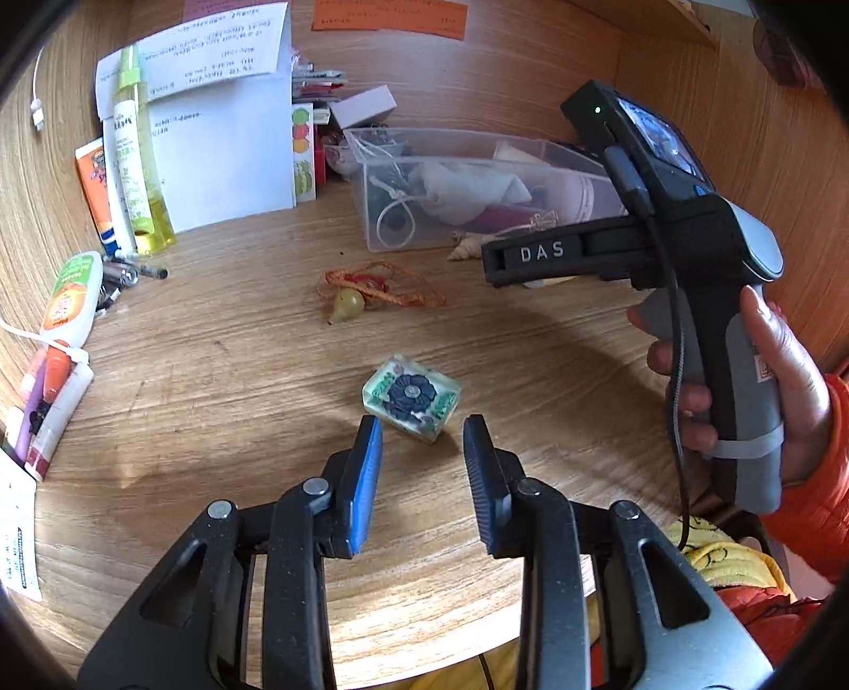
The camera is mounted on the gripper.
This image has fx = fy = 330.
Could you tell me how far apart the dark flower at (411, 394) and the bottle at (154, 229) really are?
29.2 cm

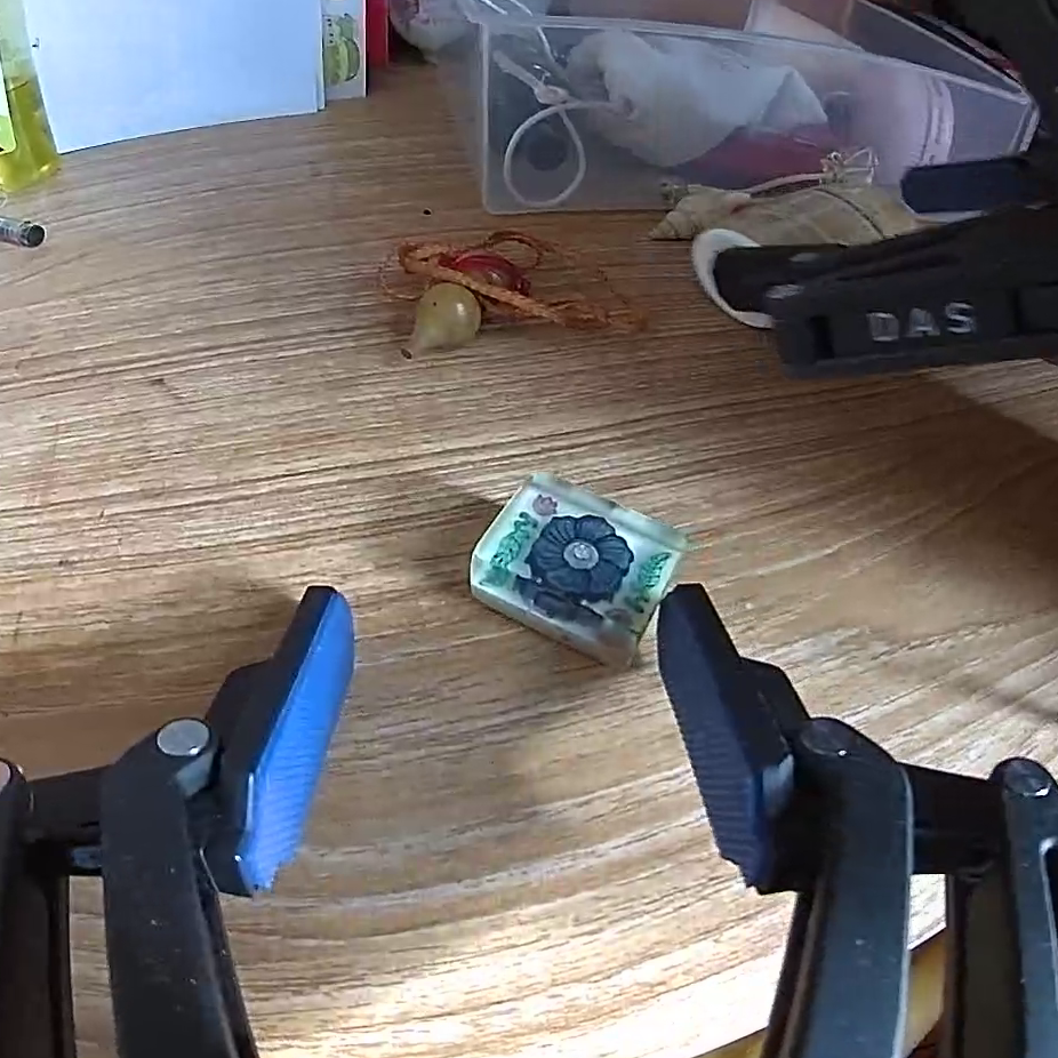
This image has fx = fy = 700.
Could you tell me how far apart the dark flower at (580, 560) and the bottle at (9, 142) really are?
29.8 cm

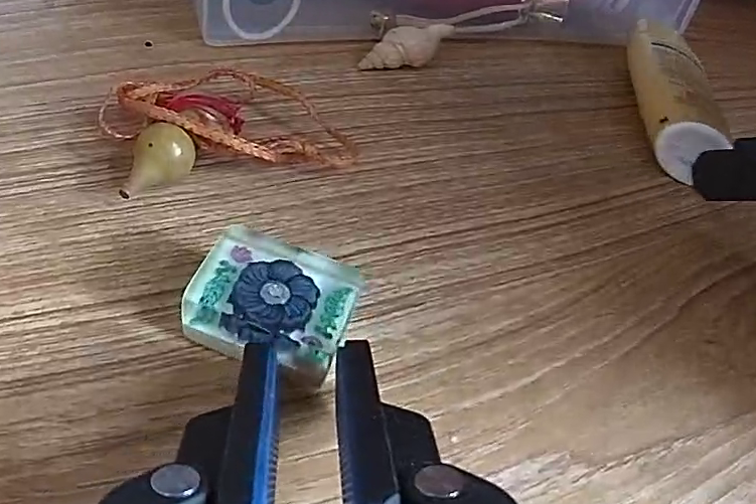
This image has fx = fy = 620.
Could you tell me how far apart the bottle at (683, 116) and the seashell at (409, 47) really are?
10.7 cm

